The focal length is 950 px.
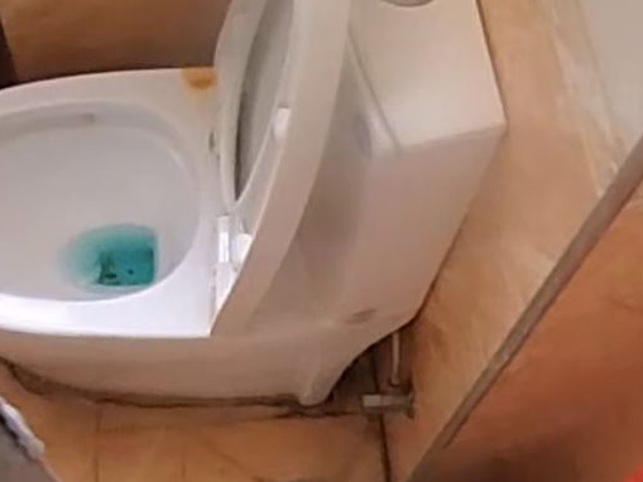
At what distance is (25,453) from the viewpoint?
45.8 centimetres

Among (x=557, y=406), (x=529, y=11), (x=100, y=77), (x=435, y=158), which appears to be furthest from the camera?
(x=100, y=77)

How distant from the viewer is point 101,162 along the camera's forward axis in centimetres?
128.3

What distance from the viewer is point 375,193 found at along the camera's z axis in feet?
3.168

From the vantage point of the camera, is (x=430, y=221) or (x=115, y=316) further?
(x=115, y=316)

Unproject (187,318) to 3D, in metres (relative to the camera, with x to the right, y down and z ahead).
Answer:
(-0.151, 0.087, 1.070)

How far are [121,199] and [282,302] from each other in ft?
1.122

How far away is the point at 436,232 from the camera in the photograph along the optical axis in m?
0.979

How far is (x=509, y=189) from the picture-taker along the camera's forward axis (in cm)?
82.1

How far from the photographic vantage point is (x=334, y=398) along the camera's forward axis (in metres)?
1.488

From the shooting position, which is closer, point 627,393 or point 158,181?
point 627,393

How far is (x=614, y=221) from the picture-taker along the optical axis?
2.105ft

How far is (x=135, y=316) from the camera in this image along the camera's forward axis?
1.083 metres

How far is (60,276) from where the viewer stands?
1335mm

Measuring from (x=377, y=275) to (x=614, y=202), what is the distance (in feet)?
1.434

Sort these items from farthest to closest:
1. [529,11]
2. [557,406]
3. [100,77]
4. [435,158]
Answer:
[100,77] → [557,406] → [435,158] → [529,11]

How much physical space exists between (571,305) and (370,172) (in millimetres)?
257

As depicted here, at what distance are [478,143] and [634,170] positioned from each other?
296 mm

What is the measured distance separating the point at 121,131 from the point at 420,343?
1.573ft

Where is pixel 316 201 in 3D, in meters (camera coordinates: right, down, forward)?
(-0.006, -0.042, 0.992)

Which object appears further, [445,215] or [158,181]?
[158,181]

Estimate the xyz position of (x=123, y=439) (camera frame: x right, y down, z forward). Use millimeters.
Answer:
(-306, 306, 1460)

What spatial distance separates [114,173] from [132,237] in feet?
0.327
